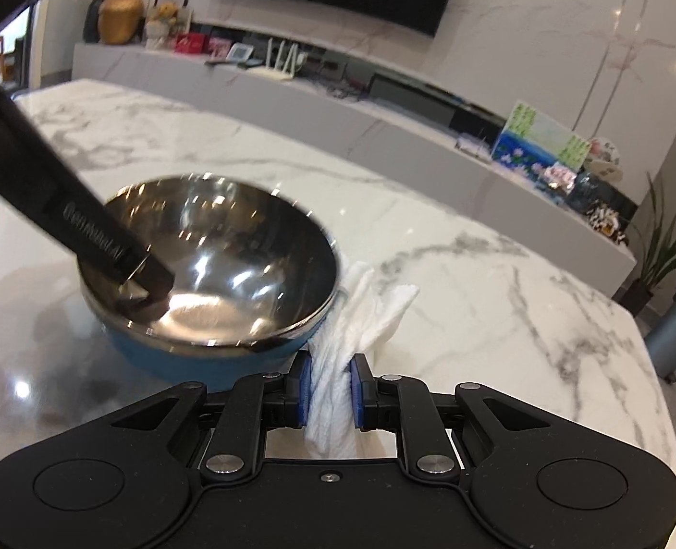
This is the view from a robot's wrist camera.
Question: From this vantage point, how far off is the surface at (378, 6)?
Answer: 119 centimetres

Question: Which is at a greater distance from the camera, the surface at (117, 420) or the surface at (466, 75)?
Answer: The surface at (466, 75)

Question: Need depth of the surface at (590, 110) from the camera.
Answer: 115 centimetres

Question: camera to the surface at (411, 330) distance pls
Answer: 26 centimetres

Question: The surface at (493, 145) is how far from the camera?
Answer: 142 centimetres

Question: What distance is the surface at (140, 20) from the camera at?
Answer: 159 centimetres

